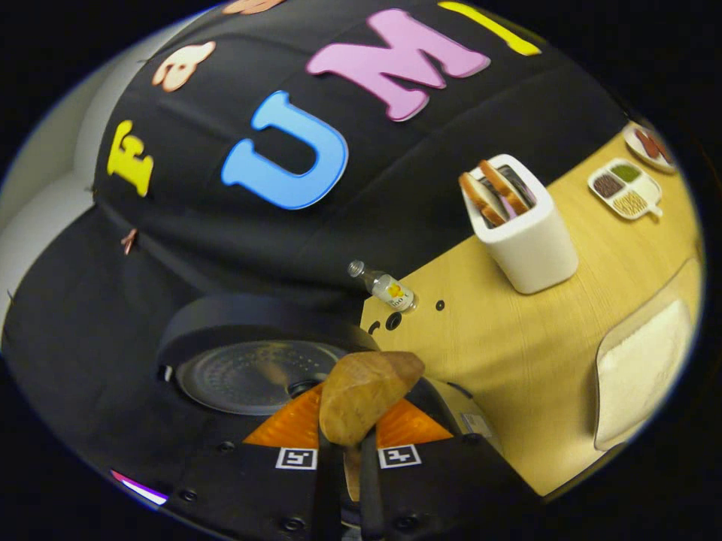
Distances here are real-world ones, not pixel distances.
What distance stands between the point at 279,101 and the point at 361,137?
26.0 centimetres

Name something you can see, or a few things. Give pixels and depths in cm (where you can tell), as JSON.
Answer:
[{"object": "divided dish", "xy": [627, 188]}, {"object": "spoon", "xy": [363, 397], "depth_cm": 8.8}, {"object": "small bottle", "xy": [386, 288], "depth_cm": 57.6}, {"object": "white chopstick holder", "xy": [526, 240], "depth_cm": 25.8}, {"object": "lid", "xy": [252, 376]}]

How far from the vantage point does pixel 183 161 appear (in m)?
0.58

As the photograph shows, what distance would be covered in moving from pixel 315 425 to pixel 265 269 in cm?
83.7

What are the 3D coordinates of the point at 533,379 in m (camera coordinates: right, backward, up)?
(0.275, -0.264, -0.188)

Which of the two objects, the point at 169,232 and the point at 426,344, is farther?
the point at 169,232

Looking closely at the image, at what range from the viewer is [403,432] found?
0.265 feet

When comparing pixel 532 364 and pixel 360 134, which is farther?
pixel 360 134

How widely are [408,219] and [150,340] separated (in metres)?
1.13

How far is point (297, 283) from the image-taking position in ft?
2.90

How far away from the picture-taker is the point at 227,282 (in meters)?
0.91

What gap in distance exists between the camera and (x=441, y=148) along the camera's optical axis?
559 mm

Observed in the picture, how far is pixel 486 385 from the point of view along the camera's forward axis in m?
0.33

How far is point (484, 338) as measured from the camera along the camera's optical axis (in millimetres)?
396

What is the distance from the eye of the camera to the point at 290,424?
83 mm

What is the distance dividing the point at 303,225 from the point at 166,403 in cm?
94.3

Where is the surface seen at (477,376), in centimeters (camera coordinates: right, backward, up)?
(21.3, -35.8, -21.2)

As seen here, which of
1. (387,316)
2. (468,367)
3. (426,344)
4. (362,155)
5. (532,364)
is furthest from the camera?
(387,316)
